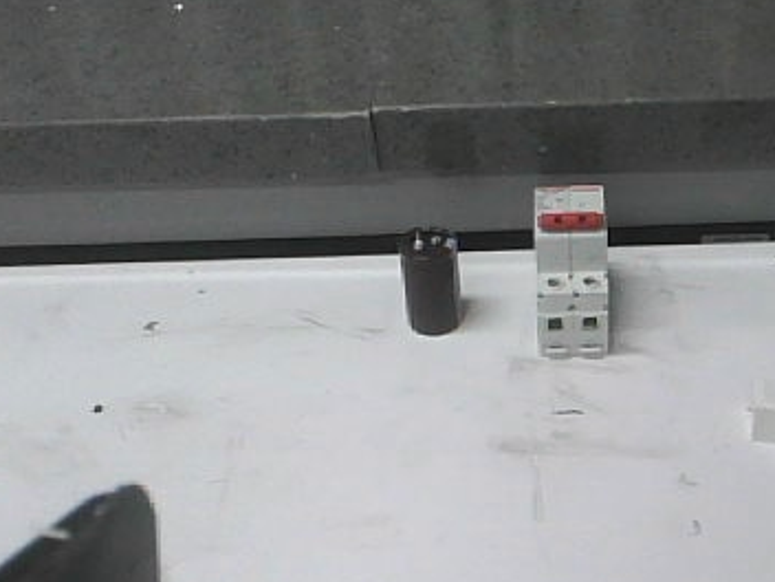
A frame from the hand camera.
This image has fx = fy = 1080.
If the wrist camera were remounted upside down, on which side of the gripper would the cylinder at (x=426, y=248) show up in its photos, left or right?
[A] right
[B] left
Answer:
A
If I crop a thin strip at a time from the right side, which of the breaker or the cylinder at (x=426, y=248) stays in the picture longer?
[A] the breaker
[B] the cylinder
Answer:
B
